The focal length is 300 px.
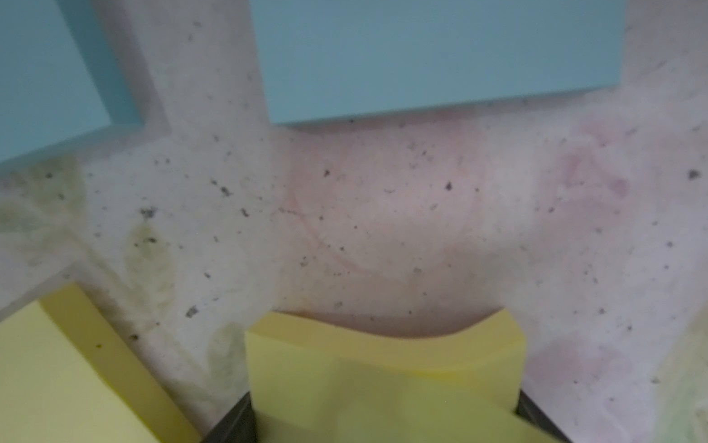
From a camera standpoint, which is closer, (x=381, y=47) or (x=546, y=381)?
(x=381, y=47)

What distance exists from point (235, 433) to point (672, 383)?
130 millimetres

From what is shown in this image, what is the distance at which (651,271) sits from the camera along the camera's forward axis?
0.079m

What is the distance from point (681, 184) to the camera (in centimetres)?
7.4

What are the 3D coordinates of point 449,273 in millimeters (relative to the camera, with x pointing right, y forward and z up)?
(28, 84, -14)

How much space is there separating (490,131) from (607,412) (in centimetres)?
9.3

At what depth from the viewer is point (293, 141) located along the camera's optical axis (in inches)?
3.17

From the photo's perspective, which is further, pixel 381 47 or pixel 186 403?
pixel 186 403

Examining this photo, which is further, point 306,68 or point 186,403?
point 186,403

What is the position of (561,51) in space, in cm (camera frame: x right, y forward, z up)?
(4.4, 6.1, 3.3)

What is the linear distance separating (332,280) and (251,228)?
1.03 inches

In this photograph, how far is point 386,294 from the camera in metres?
0.087

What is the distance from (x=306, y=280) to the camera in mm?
88

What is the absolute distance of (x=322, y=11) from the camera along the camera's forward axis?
0.212 ft

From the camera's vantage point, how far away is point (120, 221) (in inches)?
3.51

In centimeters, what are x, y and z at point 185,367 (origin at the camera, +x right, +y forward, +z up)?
(-5.1, 9.8, -4.2)

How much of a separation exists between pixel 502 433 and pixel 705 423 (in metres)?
0.087

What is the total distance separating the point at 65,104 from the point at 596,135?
0.125 meters

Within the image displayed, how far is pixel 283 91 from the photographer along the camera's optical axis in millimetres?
68

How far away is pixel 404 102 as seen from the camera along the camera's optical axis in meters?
0.067
